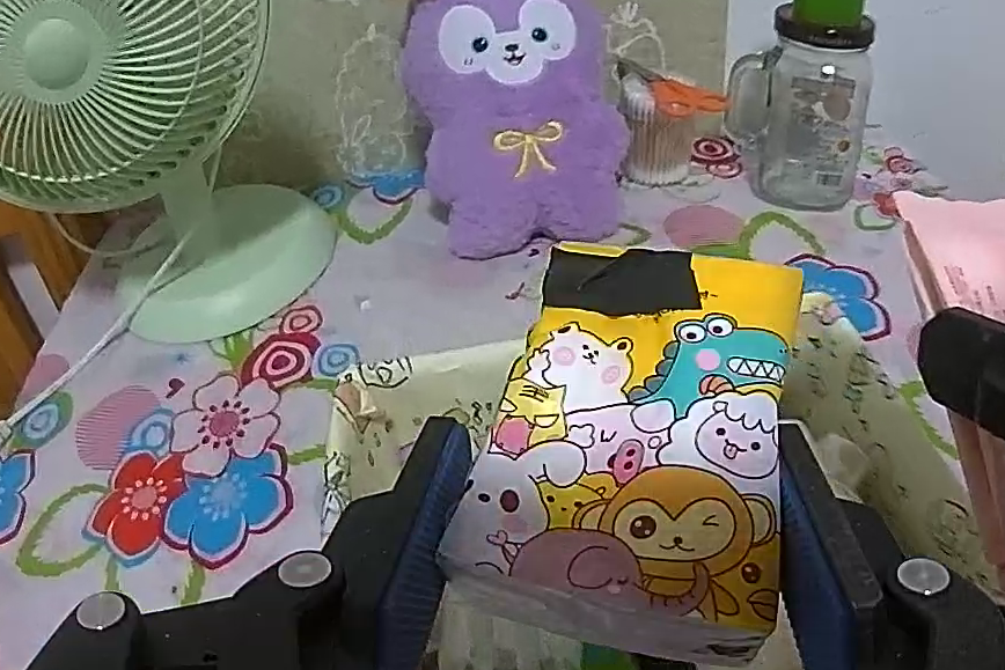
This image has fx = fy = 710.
<question>Judging by true size rather than image size, which is smaller: the purple plush toy or the yellow cartoon tissue pack?
A) the purple plush toy
B) the yellow cartoon tissue pack</question>
<answer>B) the yellow cartoon tissue pack</answer>
<question>Select up or down. In the frame, which way is the purple plush toy from the yellow cartoon tissue pack?
A) down
B) up</question>
<answer>B) up</answer>
<question>Does sliding the yellow cartoon tissue pack across to the purple plush toy bring it closer to the camera or take it farther from the camera?
A) farther
B) closer</question>
<answer>A) farther</answer>
